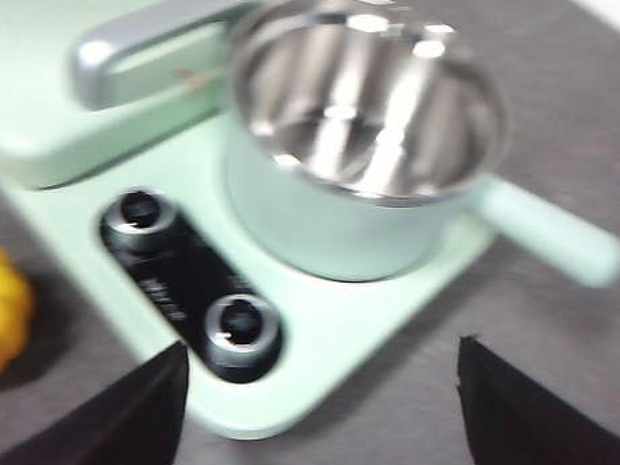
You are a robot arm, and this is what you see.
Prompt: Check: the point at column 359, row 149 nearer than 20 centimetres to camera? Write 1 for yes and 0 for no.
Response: 0

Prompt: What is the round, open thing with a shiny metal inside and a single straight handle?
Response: It is a small cooking pot.

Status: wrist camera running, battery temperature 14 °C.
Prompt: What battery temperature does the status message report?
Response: The battery temperature is reported as 14 °C.

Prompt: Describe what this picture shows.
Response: A shiny-lined pot with a pale green outside sits on a mint green appliance with two knobs, on a grey surface, with dark gripper fingers at the bottom and part of something yellow at the left edge.

